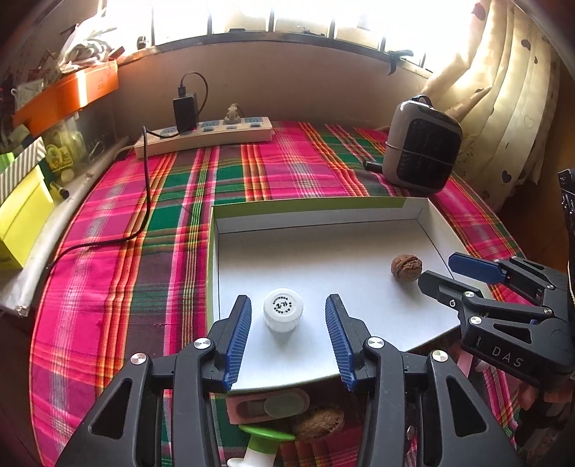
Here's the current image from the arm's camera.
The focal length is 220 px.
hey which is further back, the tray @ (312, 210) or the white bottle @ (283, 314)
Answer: tray
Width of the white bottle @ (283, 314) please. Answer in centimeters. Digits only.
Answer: 2.6
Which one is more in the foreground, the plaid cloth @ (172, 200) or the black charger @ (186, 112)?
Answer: plaid cloth
